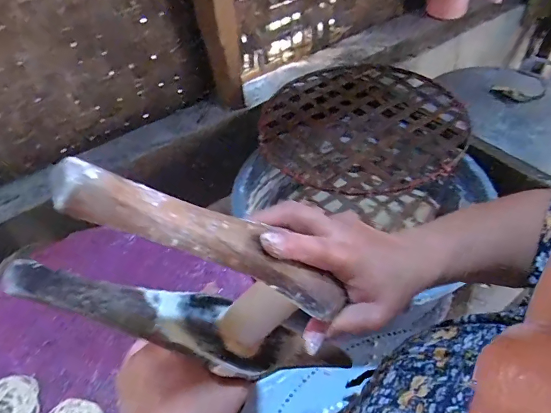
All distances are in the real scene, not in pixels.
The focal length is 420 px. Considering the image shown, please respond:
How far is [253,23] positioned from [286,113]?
12.41 inches

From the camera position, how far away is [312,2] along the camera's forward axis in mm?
1069

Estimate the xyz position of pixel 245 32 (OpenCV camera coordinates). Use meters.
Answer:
(-0.070, -0.411, 0.989)

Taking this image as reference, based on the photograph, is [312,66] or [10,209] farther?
[312,66]

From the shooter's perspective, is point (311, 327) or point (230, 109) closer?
point (311, 327)

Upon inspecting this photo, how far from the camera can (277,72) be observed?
1.049m

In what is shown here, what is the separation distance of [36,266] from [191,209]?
0.287ft

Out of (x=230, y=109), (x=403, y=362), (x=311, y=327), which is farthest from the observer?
(x=230, y=109)

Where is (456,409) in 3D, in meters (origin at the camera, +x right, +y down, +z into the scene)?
(0.119, 0.133, 0.266)

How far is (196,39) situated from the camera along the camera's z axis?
2.850 ft

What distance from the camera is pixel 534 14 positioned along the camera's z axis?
4.276ft

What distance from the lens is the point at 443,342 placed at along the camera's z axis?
13.47 inches

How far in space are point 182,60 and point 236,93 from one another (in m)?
0.138

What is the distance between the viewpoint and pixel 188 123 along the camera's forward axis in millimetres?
972

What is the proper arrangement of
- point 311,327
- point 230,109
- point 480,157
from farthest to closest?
1. point 230,109
2. point 480,157
3. point 311,327

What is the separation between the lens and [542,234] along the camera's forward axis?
1.127 ft

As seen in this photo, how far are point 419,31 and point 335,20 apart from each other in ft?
0.836

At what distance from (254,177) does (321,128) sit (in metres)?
0.157

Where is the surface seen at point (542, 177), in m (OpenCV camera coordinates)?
(0.429, -0.047, 0.650)

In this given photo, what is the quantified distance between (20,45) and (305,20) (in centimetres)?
64.3

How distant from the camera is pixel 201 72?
918 mm

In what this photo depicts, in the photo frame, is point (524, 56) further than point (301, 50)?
Yes

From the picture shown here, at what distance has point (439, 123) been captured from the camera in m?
0.751
